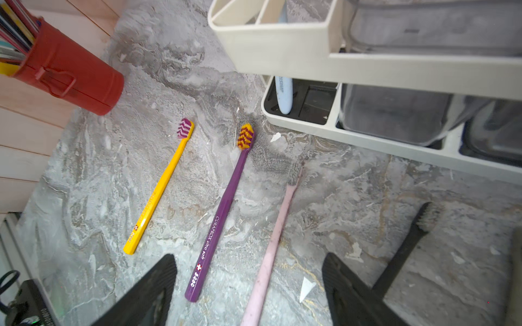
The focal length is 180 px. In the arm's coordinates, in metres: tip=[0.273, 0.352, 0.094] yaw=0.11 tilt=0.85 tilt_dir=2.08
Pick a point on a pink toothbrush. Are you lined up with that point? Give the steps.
Pink toothbrush: pixel (278, 223)
Going straight down, the gripper lands at: (287, 247)
Offset right in the image: about -0.006 m
Offset up in the image: about 0.019 m
Image right, in the arm's axes = (cos(yaw), sin(yaw)) = (cos(0.11), sin(0.11)) = (0.994, 0.110)
Image up, in the arm's axes = (-sin(yaw), cos(yaw)) = (-0.110, 0.994)
Move = offset right * image right + offset up * image up = -0.006 * (0.994, 0.110) + 0.019 * (-0.110, 0.994) = (-0.008, 0.018) m
New position = tip + move = (0.273, 0.352) + (-0.008, 0.018) = (0.265, 0.370) m
Distance to move = sqrt((-0.008)^2 + 0.018^2) = 0.01970 m
Lined up (within 0.02 m)? 0.01970 < 0.02, so yes
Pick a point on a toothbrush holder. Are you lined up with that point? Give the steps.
Toothbrush holder: pixel (282, 42)
Going straight down, the gripper lands at: (287, 247)
Offset right in the image: about 0.027 m (measured parallel to the ground, though from here the point appears left of the landing spot)
Offset up in the image: about 0.101 m
Image right, in the arm's axes = (cos(yaw), sin(yaw)) = (cos(0.11), sin(0.11)) = (0.994, 0.110)
Image up, in the arm's axes = (-sin(yaw), cos(yaw)) = (-0.110, 0.994)
Move = offset right * image right + offset up * image up = 0.027 * (0.994, 0.110) + 0.101 * (-0.110, 0.994) = (0.016, 0.103) m
New position = tip + move = (0.273, 0.352) + (0.016, 0.103) = (0.289, 0.455) m
Distance to move = sqrt(0.016^2 + 0.103^2) = 0.104 m
Lined up (within 0.02 m)? 0.104 >= 0.02, so no
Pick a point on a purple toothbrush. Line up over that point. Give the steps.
Purple toothbrush: pixel (223, 209)
Going straight down, the gripper lands at: (287, 247)
Offset right in the image: about -0.065 m
Offset up in the image: about 0.031 m
Image right, in the arm's axes = (cos(yaw), sin(yaw)) = (cos(0.11), sin(0.11)) = (0.994, 0.110)
Image up, in the arm's axes = (-sin(yaw), cos(yaw)) = (-0.110, 0.994)
Move = offset right * image right + offset up * image up = -0.065 * (0.994, 0.110) + 0.031 * (-0.110, 0.994) = (-0.068, 0.024) m
New position = tip + move = (0.273, 0.352) + (-0.068, 0.024) = (0.205, 0.376) m
Distance to move = sqrt((-0.068)^2 + 0.024^2) = 0.072 m
Lined up before the move (within 0.02 m)? 0.072 >= 0.02, so no
